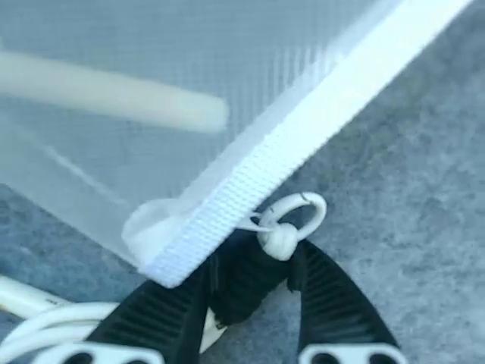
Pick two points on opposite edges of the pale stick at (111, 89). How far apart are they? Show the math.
Real size ~ 1.3 cm
Opposite edges: (106, 114), (116, 73)
Size in the image = sqrt((116 - 106)**2 + (114 - 73)**2) = 42 px
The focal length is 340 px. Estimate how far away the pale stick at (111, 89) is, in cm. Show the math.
Depth = focal length * real size / size in the image = 340 * 1.3 / 42 = 10.5 cm
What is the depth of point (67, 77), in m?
0.101
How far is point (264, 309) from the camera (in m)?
0.135
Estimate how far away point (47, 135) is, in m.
0.108
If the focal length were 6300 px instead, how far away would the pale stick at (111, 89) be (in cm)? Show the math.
Depth = focal length * real size / size in the image = 6300 * 1.3 / 42 = 195.0 cm
